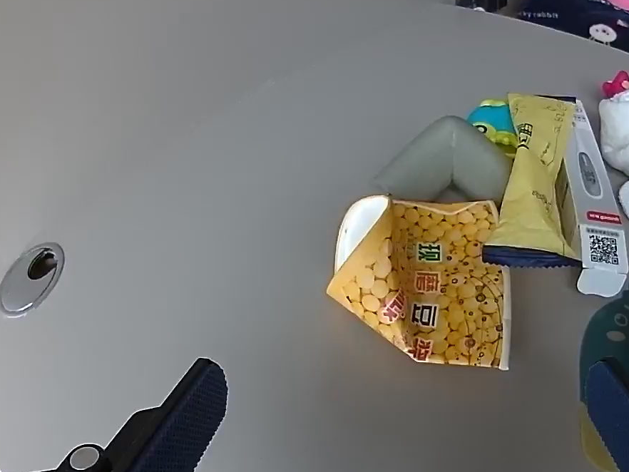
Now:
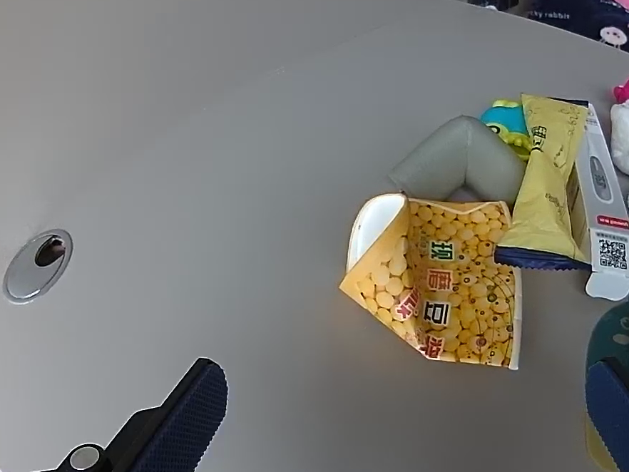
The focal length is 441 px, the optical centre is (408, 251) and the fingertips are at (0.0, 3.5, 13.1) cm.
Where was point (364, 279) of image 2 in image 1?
[349, 282]
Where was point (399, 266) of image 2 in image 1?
[383, 268]
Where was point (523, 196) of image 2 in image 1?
[510, 194]
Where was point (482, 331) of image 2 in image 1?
[471, 332]
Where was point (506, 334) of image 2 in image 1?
[495, 334]
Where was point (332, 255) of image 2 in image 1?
[320, 260]
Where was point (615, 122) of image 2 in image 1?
[603, 117]
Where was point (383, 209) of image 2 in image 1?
[367, 212]
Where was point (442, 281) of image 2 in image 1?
[430, 283]
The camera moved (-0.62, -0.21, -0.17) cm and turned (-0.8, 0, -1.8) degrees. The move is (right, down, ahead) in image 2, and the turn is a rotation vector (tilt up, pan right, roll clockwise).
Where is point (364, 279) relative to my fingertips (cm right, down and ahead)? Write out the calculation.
Same point in image 1: (349, 282)
Lens distortion: small
With the camera's turn undone = (349, 282) rotated by (0.8, 0, 1.8) degrees = (348, 274)
Parallax in x = 348 − 364 = -16 px
Pixels from centre = 348 − 408 = -60 px
Depth = (focal length × move right − pixels from centre × move ahead) ÷ parallax = (441 × (-0.62) − (-60) × (-0.17)) ÷ (-16) = (-273.42 − 10.2) ÷ (-16) = -283.62 ÷ (-16) = 17.7 cm
Right of the camera = (x − centre x) × depth ÷ focal length = (364 − 408) × 17.7 ÷ 441 = -1.8 cm
Down from the camera = (y − centre y) × depth ÷ focal length = (279 − 251) × 17.7 ÷ 441 = 1.1 cm
From the fingertips = (right, down, depth) − fingertips = (-1.8, 1.1, 17.7) − (0.0, 3.5, 13.1) = (-1.8, -2.4, 4.6) cm
Between the fingers? no
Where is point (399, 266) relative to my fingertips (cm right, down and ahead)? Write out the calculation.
Same point in image 1: (383, 268)
Lens distortion: small
With the camera's turn undone = (383, 268) rotated by (0.8, 0, 1.8) degrees = (383, 261)
Parallax in x = 383 − 399 = -16 px
Pixels from centre = 383 − 408 = -25 px
Depth = (focal length × move right − pixels from centre × move ahead) ÷ parallax = (441 × (-0.62) − (-25) × (-0.17)) ÷ (-16) = (-273.42 − 4.25) ÷ (-16) = -277.67 ÷ (-16) = 17.4 cm
Right of the camera = (x − centre x) × depth ÷ focal length = (399 − 408) × 17.4 ÷ 441 = -0.4 cm
Down from the camera = (y − centre y) × depth ÷ focal length = (266 − 251) × 17.4 ÷ 441 = 0.6 cm
From the fingertips = (right, down, depth) − fingertips = (-0.4, 0.6, 17.4) − (0.0, 3.5, 13.1) = (-0.4, -2.9, 4.3) cm
Between the fingers? no
